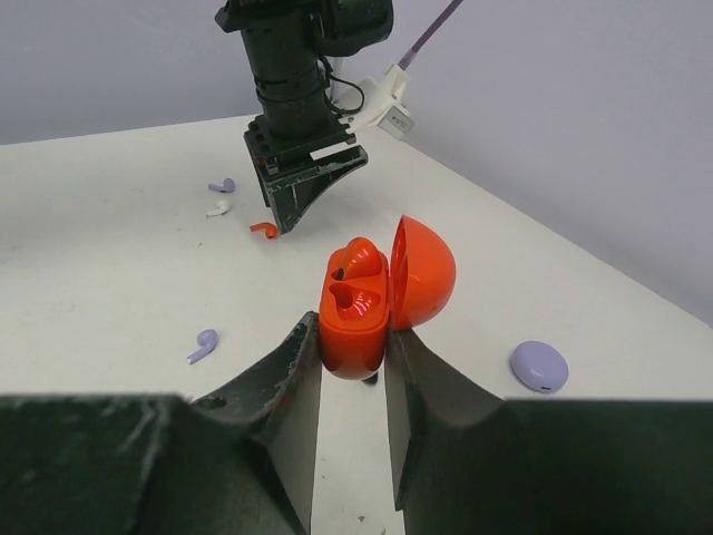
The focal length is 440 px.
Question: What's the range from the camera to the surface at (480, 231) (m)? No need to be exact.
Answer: Approximately 0.57 metres.

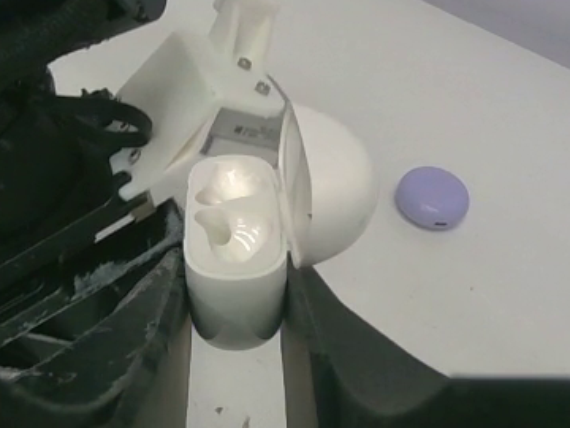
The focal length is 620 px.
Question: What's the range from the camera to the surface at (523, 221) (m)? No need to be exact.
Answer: Approximately 0.45 metres.

